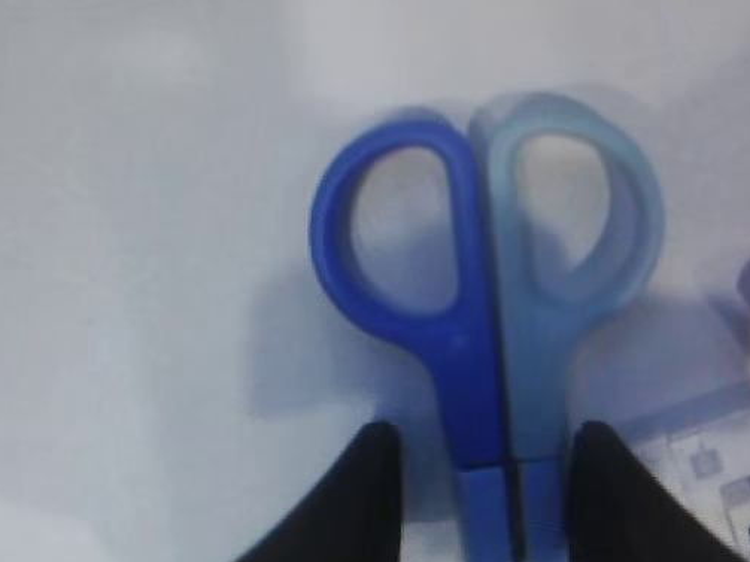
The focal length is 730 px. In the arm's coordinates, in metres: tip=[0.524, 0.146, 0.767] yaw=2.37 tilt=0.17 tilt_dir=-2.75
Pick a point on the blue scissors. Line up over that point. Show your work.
Blue scissors: pixel (494, 351)
Spot straight below the gripper: (483, 474)
Gap right in the picture ≈ 0.001 m
Gap up in the picture ≈ 0.022 m
Picture right, in the arm's axes = (cos(yaw), sin(yaw)) = (cos(2.37), sin(2.37)) = (-0.717, 0.697)
Picture up, in the arm's axes = (-sin(yaw), cos(yaw)) = (-0.697, -0.717)
Move = gap right × picture right + gap up × picture up = 0.001 × (-0.717, 0.697) + 0.022 × (-0.697, -0.717) = (-0.016, -0.015) m
Goal = tip + move = (0.524, 0.146) + (-0.016, -0.015) = (0.508, 0.131) m
Distance to move = √((-0.016)² + (-0.015)²) = 0.022 m
Already lined up (within 0.02 m)? 0.022 ≥ 0.02, so no
